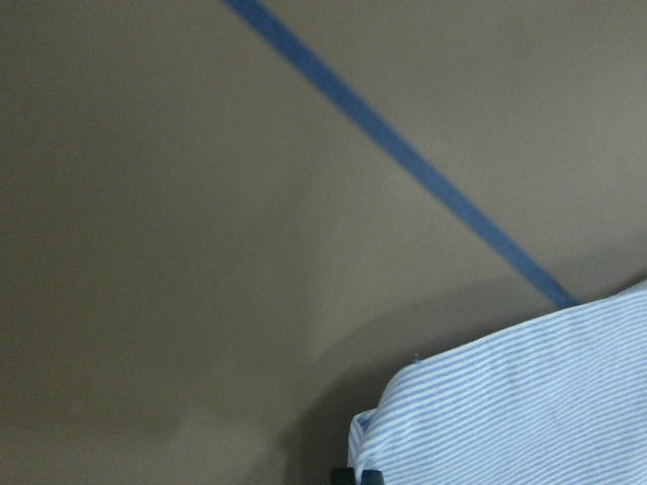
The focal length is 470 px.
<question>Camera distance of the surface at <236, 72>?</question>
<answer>19.6 centimetres.</answer>
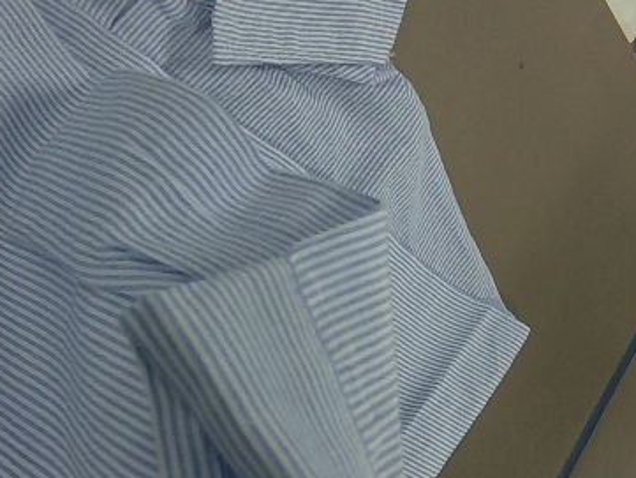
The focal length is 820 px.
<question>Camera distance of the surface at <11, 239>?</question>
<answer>29.9 centimetres.</answer>
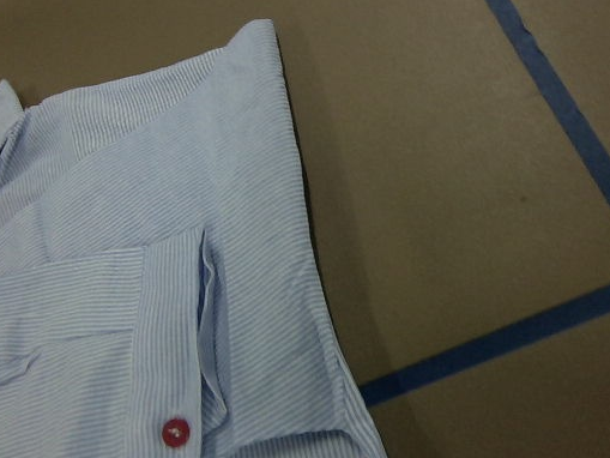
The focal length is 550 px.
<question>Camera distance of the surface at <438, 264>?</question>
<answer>24.3 centimetres.</answer>
